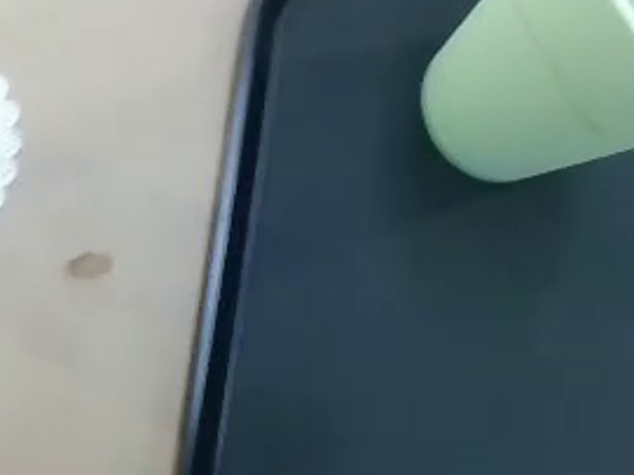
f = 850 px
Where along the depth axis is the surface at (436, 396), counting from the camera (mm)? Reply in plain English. The distance between the lens and the surface at (436, 396) is 334 millimeters.
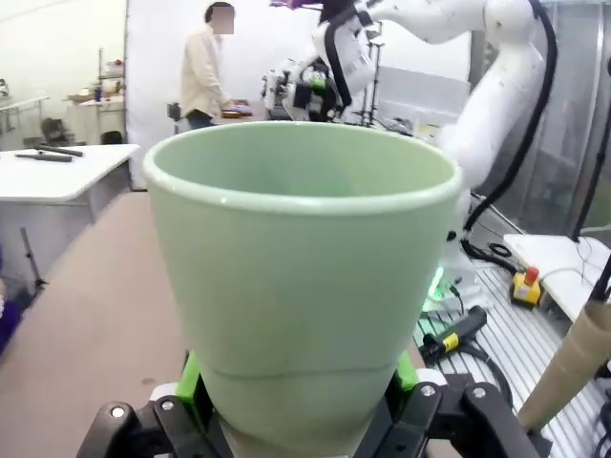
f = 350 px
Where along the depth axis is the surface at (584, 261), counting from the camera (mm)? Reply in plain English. The distance between the lens and the surface at (584, 261) is 878 millimeters.
